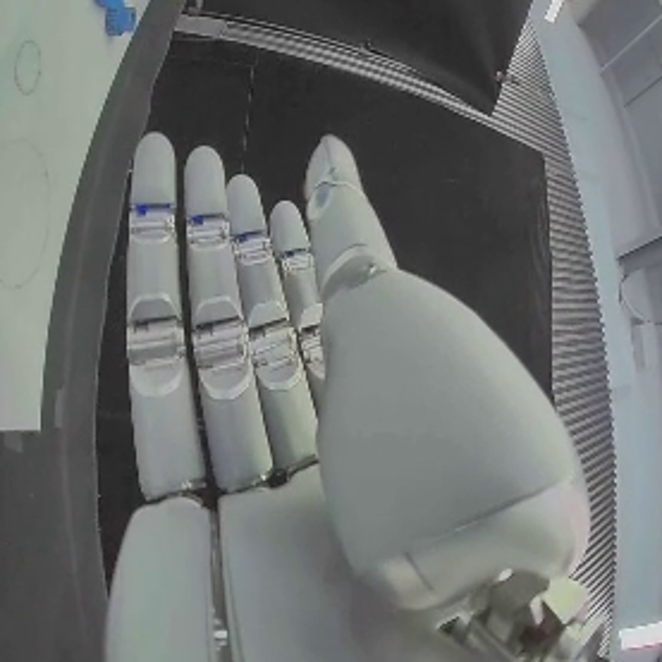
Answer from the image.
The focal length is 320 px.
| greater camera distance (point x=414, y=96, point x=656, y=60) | point x=656, y=60 |
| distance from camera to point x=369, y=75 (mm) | 893 |
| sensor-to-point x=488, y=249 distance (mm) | 963 |
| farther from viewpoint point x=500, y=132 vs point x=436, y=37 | point x=500, y=132 |
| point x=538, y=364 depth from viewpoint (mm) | 994 |
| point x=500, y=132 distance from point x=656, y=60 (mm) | 1865 |
